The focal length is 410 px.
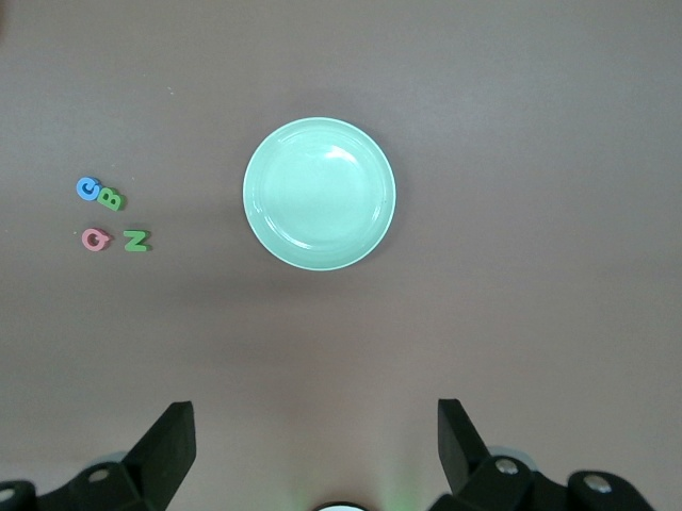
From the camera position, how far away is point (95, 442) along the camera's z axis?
67.4 cm

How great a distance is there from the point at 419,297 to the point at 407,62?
31.2cm

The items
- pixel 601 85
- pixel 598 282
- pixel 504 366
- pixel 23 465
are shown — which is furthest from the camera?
pixel 23 465

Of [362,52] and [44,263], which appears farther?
[44,263]

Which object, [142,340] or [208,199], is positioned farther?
[142,340]

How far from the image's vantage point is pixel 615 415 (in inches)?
24.41

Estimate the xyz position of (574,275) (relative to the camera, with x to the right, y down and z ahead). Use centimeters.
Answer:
(32.2, 2.5, 56.9)

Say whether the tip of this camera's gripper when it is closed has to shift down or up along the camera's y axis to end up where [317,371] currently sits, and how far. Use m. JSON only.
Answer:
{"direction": "down", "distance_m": 0.113}

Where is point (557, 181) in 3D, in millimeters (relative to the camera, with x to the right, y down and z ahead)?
(282, -100, 540)

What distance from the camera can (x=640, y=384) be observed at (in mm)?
606

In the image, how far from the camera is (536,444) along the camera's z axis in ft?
2.093

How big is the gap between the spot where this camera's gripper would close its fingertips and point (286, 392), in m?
0.500

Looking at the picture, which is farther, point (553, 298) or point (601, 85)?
point (553, 298)

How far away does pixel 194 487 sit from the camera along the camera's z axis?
0.687 m

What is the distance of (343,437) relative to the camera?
2.130 ft

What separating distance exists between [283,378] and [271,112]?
38.6 cm

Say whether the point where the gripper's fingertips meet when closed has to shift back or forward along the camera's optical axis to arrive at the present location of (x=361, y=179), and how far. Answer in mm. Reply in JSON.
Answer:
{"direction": "forward", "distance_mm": 385}

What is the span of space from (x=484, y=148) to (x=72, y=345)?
67.0 centimetres

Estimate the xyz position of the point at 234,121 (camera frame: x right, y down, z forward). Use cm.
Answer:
(-14.2, -17.8, 54.0)

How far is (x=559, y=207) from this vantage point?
548 mm

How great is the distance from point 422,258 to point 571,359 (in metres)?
0.271

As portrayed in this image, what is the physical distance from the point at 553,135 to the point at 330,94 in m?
0.291

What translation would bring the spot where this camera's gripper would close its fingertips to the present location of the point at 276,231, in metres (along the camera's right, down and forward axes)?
(-0.080, -0.095, 0.399)

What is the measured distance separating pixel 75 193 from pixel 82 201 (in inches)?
0.59

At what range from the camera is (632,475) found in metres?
0.644

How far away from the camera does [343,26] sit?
1.661 feet

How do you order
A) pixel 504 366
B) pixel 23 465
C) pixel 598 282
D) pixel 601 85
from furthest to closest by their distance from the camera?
pixel 23 465 → pixel 504 366 → pixel 598 282 → pixel 601 85
